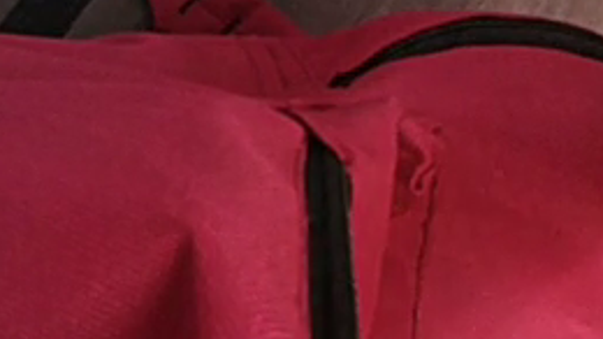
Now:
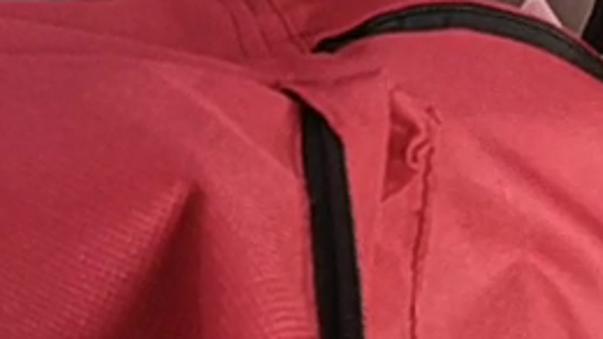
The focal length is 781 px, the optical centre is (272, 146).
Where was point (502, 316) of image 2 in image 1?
[498, 323]
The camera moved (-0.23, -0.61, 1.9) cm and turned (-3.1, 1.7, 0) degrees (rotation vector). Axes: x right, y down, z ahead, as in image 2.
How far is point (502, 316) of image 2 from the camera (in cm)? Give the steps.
Same point in image 1: (498, 323)
Lens distortion: too large to triangulate
Depth by eye ≈ 19.1 cm
